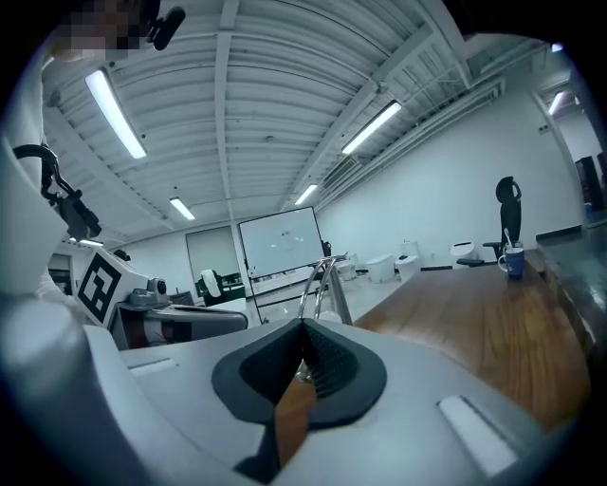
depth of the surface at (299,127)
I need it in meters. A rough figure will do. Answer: 1.77 meters.
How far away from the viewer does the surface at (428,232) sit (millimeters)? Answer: 2167 millimeters.
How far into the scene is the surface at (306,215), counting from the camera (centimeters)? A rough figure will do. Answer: 216 centimeters.
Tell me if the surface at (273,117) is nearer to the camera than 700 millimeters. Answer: No.
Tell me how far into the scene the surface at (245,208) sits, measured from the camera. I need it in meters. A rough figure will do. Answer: 3.89 meters.
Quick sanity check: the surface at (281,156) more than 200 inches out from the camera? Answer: No.
